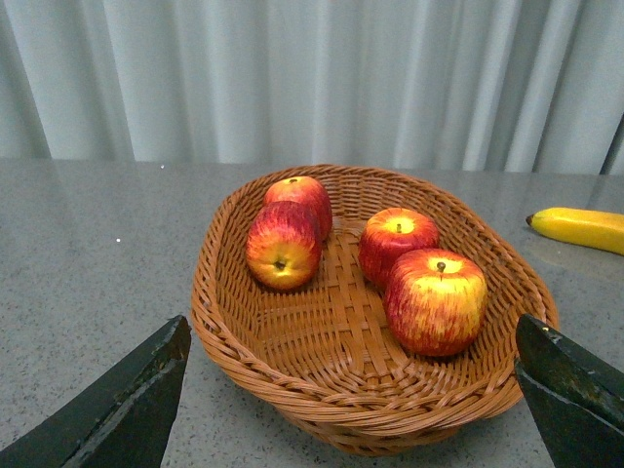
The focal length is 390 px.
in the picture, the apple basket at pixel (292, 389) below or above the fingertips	Below.
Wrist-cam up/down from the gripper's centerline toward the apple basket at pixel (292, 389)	Down.
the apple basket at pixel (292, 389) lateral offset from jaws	Left: 2 cm.
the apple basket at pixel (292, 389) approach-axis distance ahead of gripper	5 cm.
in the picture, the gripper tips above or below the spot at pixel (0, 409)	Above.
